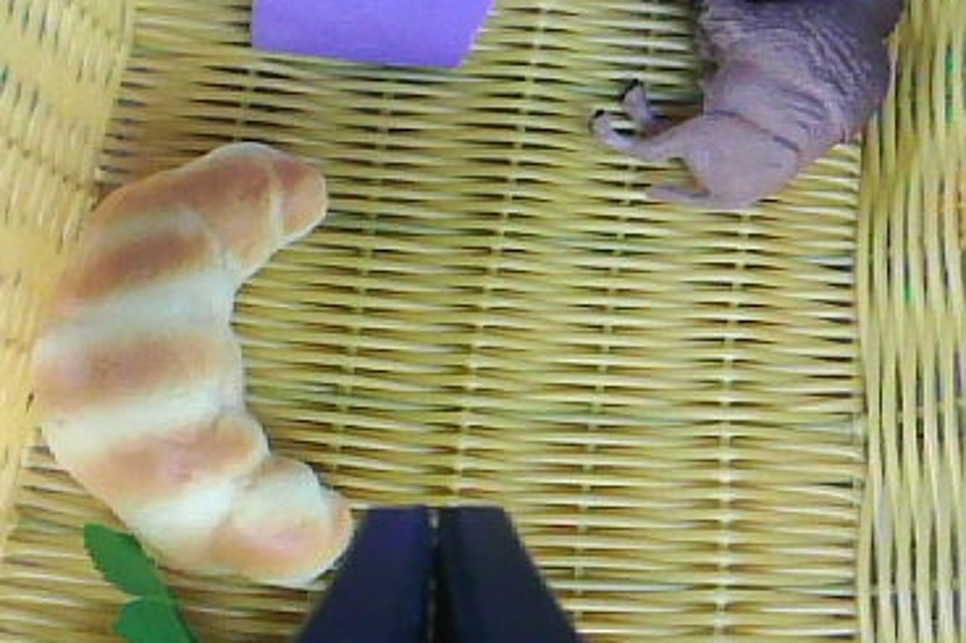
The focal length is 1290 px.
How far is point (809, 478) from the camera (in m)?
0.344
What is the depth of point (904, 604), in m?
0.324
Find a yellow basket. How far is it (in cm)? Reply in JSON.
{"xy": [817, 447], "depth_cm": 34.7}
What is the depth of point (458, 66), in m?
0.366
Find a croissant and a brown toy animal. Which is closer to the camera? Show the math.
Croissant: pixel (145, 421), depth: about 29.6 cm
Brown toy animal: pixel (794, 61), depth: about 34.8 cm
Compare the depths: 29.6 < 34.8
Closer to the camera: croissant
